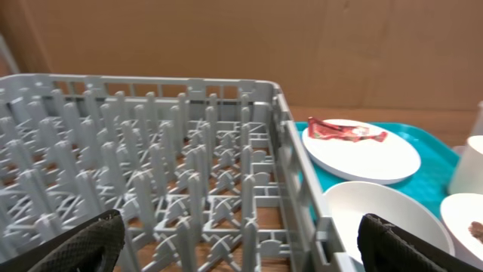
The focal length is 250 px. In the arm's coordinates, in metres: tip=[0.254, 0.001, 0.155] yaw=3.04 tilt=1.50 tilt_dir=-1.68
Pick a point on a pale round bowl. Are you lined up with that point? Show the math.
Pale round bowl: pixel (356, 199)
Where the gripper would land, going straight down: below the picture
Offset right in the picture ≈ 0.148 m
Offset up in the picture ≈ 0.156 m
Picture right, in the arm's axes = (cos(yaw), sin(yaw)) = (cos(3.04), sin(3.04)) = (-0.995, 0.101)
Picture up, in the arm's axes = (-sin(yaw), cos(yaw)) = (-0.101, -0.995)
Move = offset right * picture right + offset up * picture up = 0.148 * (-0.995, 0.101) + 0.156 * (-0.101, -0.995) = (-0.163, -0.140) m
New position = tip + move = (0.254, 0.001) + (-0.163, -0.140) = (0.091, -0.139) m
Length of the move = sqrt((-0.163)^2 + (-0.140)^2) = 0.215 m
Lined up (within 0.02 m)? 0.215 >= 0.02, so no
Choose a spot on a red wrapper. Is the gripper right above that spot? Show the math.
Red wrapper: pixel (324, 131)
Where the gripper would land, going straight down: below the picture
Offset right in the picture ≈ 0.161 m
Offset up in the picture ≈ 0.332 m
Picture right, in the arm's axes = (cos(yaw), sin(yaw)) = (cos(3.04), sin(3.04)) = (-0.995, 0.101)
Picture up, in the arm's axes = (-sin(yaw), cos(yaw)) = (-0.101, -0.995)
Move = offset right * picture right + offset up * picture up = 0.161 * (-0.995, 0.101) + 0.332 * (-0.101, -0.995) = (-0.194, -0.314) m
New position = tip + move = (0.254, 0.001) + (-0.194, -0.314) = (0.060, -0.313) m
Length of the move = sqrt((-0.194)^2 + (-0.314)^2) = 0.369 m
Lined up (within 0.02 m)? 0.369 >= 0.02, so no
